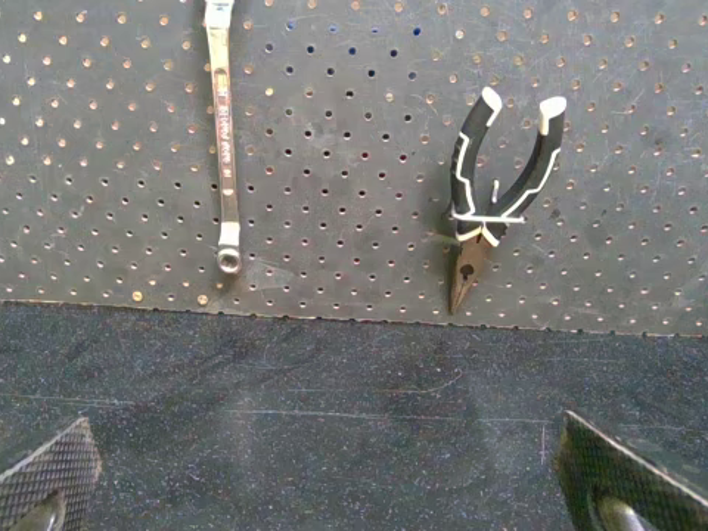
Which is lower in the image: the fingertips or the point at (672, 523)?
the point at (672, 523)
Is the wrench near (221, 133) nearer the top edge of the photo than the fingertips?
yes
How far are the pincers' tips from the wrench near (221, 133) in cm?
25.2 cm
